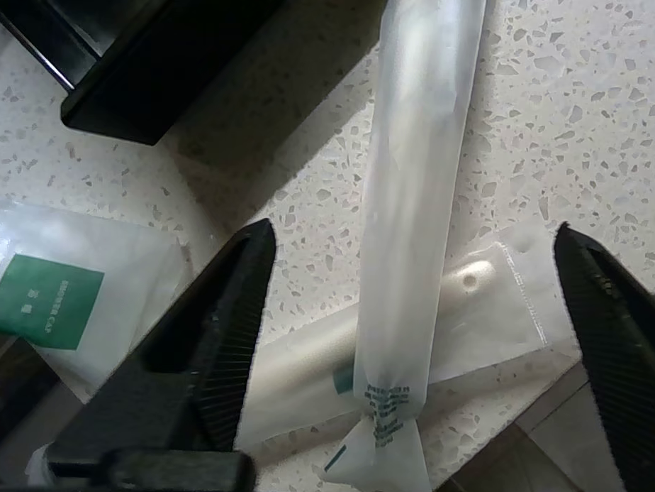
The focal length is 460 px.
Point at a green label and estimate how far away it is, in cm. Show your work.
Pixel: (40, 302)
Opposite edges: (29, 342), (55, 262)
Span in the image = sqrt((55 - 29)^2 + (342 - 262)^2) = 84 px
True span: about 2.7 cm
Depth = focal length * true span / span in the image = 460 * 2.7 / 84 = 14.8 cm
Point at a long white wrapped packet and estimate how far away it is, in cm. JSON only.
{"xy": [414, 177], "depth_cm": 14.3}
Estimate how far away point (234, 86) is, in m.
0.176
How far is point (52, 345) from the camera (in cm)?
15.7
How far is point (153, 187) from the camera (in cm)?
18.2
